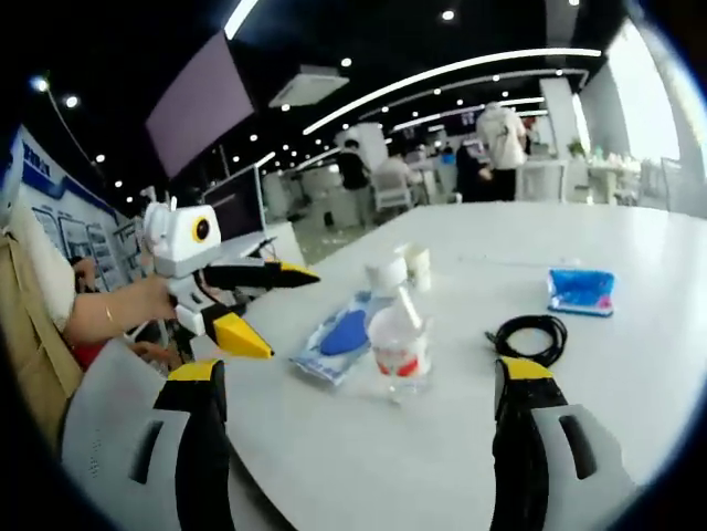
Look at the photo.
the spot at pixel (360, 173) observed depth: 135 inches
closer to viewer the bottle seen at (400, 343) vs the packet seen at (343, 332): the bottle
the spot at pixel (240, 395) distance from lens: 11 inches
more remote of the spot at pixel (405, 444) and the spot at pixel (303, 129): the spot at pixel (303, 129)
